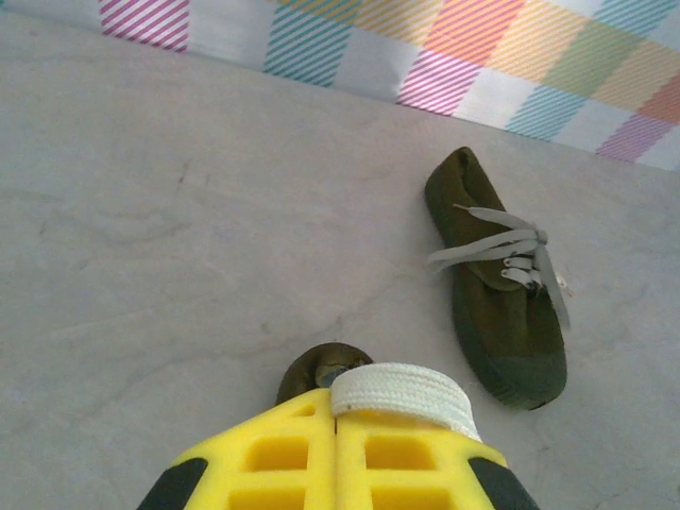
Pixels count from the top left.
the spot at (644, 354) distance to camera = 0.44 metres
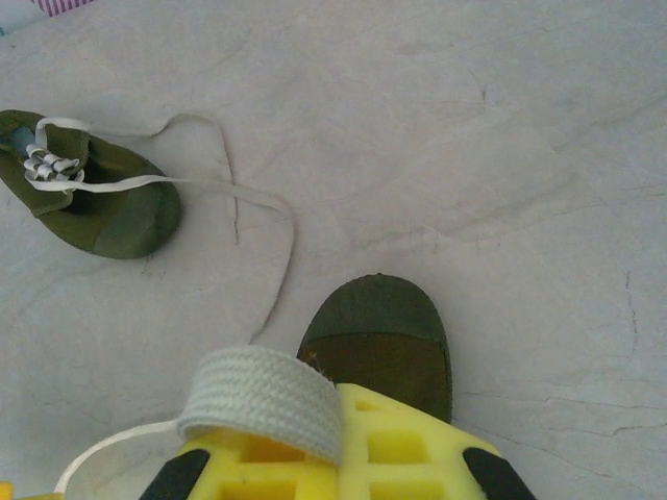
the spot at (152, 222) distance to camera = 0.34 metres
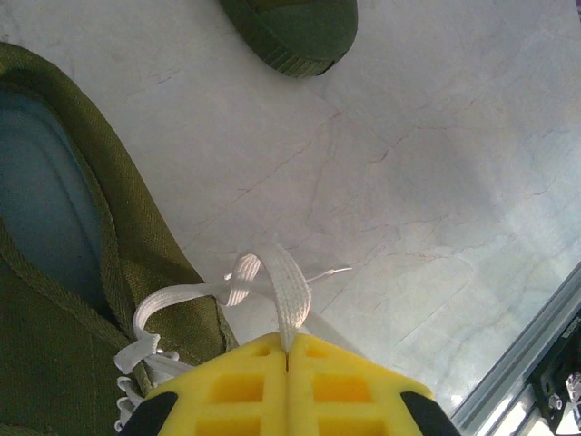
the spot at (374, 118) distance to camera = 0.29 metres
